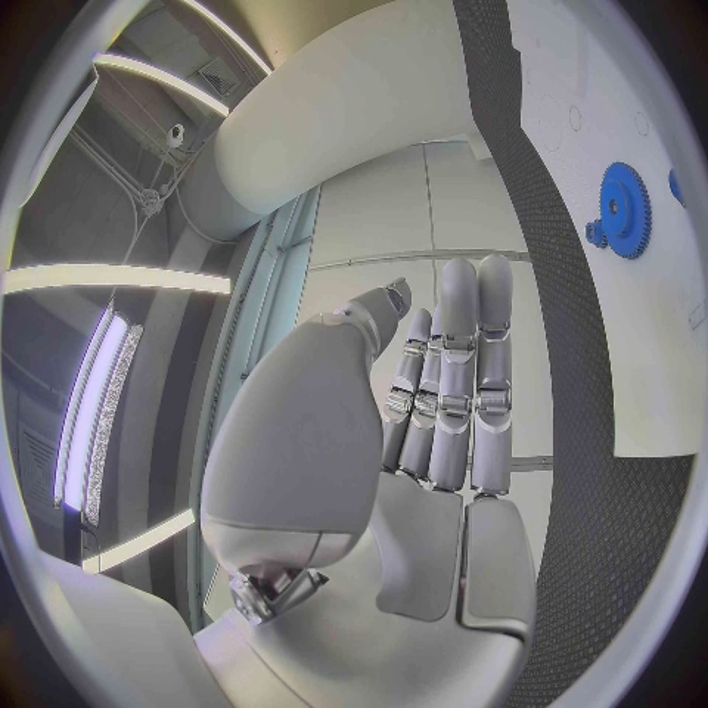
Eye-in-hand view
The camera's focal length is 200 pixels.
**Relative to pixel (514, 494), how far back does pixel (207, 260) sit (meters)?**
Around 1.06 m.

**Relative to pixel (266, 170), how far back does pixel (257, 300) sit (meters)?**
Around 0.93 m.

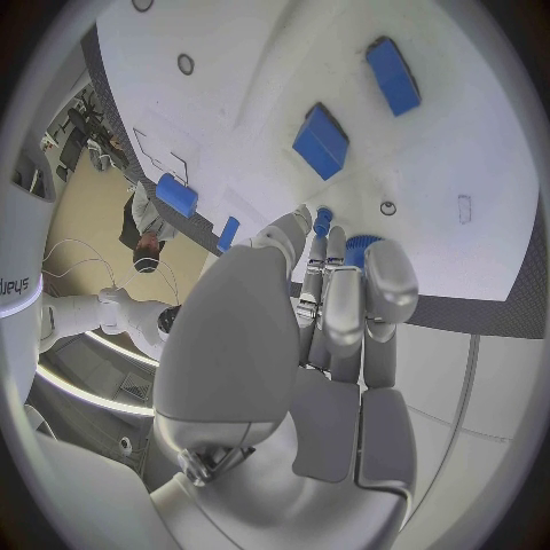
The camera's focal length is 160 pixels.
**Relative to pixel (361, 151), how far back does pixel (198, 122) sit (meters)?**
Around 0.03 m.

